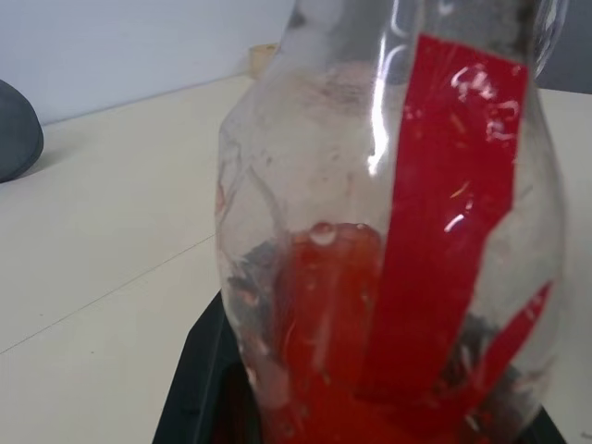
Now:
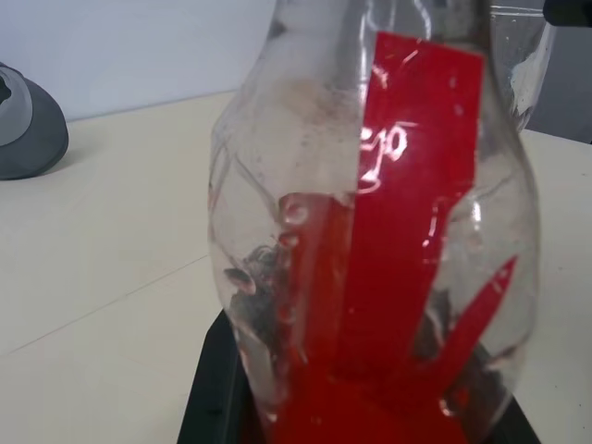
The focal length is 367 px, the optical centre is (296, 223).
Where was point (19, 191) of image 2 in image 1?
out of view
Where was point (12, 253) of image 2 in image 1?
out of view
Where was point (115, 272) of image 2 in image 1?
[92, 274]
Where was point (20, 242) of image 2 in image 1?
out of view
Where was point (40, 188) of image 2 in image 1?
[15, 194]
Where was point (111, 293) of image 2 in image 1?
[88, 297]
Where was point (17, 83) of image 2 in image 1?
out of view
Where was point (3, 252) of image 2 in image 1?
out of view
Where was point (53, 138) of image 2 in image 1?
[24, 139]
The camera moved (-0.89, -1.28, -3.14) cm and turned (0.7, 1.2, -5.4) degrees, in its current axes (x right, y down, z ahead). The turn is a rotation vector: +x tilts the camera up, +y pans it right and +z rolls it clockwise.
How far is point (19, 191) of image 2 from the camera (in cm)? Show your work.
Same point in image 1: out of view, so can't triangulate
Estimated depth ≈ 36.2 cm
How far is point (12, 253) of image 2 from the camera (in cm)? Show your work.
Same point in image 1: out of view, so can't triangulate
Estimated depth ≈ 28.5 cm
